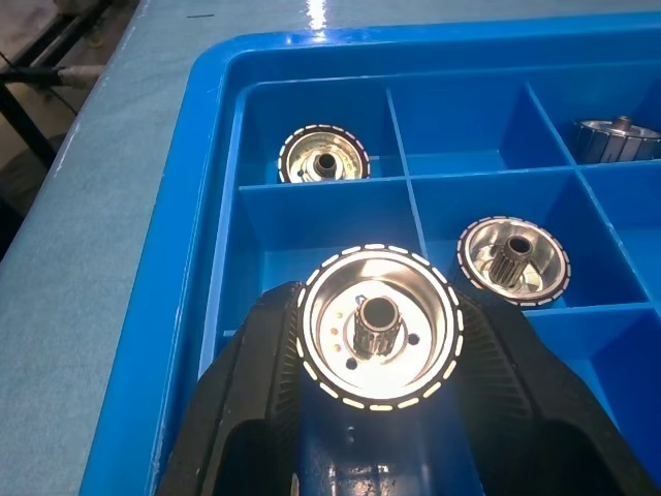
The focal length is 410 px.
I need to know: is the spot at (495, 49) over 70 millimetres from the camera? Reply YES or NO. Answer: YES
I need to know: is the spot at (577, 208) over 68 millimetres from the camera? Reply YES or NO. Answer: YES
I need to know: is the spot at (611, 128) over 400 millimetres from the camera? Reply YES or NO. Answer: NO
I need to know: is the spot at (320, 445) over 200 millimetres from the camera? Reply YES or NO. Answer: NO
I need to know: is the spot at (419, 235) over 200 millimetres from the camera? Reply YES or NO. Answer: NO
